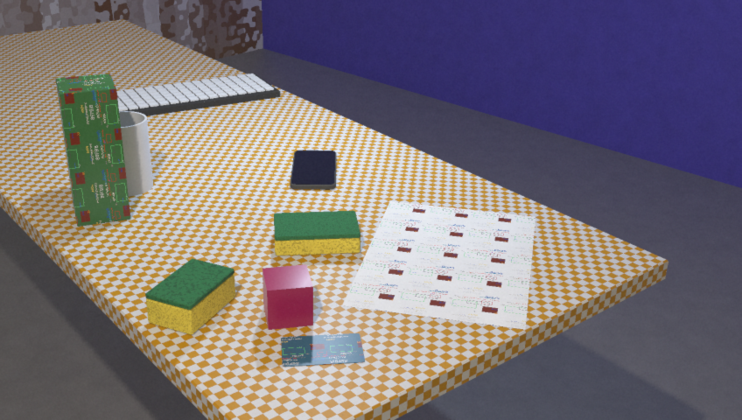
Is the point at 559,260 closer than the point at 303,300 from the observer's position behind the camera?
No

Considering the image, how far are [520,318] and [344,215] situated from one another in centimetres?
29.0

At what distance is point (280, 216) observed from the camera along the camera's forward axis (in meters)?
1.15

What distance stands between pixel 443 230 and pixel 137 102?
0.70m

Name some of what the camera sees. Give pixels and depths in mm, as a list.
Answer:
- box [94, 148]: 1134 mm
- keyboard [196, 94]: 1642 mm

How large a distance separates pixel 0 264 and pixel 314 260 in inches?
66.88

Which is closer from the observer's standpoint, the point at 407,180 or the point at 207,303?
the point at 207,303

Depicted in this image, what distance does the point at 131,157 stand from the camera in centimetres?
124.0

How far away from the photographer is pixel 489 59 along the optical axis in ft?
12.03

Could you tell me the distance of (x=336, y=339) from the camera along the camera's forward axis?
93.7 cm

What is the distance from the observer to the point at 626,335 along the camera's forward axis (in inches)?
87.11

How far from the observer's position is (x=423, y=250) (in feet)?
3.70

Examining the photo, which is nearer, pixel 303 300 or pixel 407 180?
pixel 303 300

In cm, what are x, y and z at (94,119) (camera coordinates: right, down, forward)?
(-35.8, -11.7, 111.9)

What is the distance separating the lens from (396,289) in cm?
103.8

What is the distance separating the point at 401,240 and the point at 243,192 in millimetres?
272

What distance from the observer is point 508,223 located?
3.957 feet

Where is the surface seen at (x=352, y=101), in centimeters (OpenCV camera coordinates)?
(-8.4, -48.9, 388.4)
